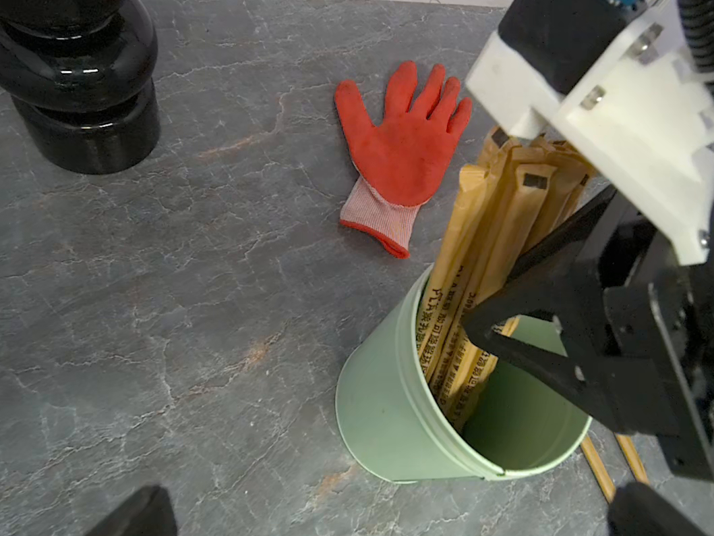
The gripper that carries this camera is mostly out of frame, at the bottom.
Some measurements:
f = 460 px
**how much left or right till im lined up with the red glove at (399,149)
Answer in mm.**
16 to the right

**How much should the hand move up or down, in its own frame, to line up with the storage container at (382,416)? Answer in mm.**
97 down

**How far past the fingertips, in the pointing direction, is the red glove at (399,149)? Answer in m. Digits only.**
0.379

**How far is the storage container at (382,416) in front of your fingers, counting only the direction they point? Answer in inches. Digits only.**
4.7

